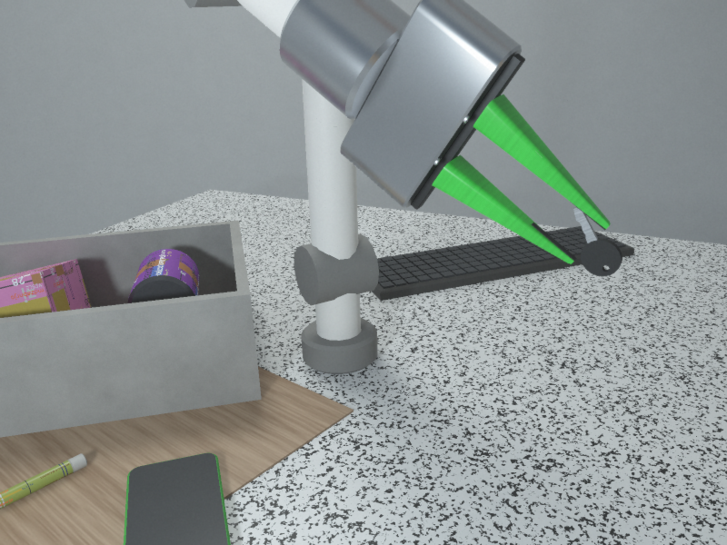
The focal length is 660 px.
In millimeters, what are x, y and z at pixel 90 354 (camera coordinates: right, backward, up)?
(-262, -634, -79)

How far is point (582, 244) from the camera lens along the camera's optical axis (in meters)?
1.060

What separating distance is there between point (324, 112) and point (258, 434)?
0.319 metres

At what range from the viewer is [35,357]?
62.4cm

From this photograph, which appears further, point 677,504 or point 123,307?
point 123,307

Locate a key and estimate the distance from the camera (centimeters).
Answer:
(597, 250), 38.9 centimeters

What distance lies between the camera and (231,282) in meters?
0.900

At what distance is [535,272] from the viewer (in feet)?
3.271

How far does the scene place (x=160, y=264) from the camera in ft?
2.465

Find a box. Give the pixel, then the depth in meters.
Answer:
[44, 291], 0.676 meters

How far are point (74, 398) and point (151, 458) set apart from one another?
10.8cm

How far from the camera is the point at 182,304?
0.637 metres

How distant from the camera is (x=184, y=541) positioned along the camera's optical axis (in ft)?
1.629

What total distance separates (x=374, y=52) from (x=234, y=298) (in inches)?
13.12

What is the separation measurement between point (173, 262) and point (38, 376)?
0.197 m

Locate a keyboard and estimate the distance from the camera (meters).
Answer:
(476, 263), 0.997 meters

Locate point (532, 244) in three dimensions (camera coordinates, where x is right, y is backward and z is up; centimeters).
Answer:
(27.4, -107.2, 4.5)

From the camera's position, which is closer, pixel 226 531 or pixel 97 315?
pixel 226 531

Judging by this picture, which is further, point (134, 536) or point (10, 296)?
point (10, 296)

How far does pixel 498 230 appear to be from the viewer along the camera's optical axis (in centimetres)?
119.7
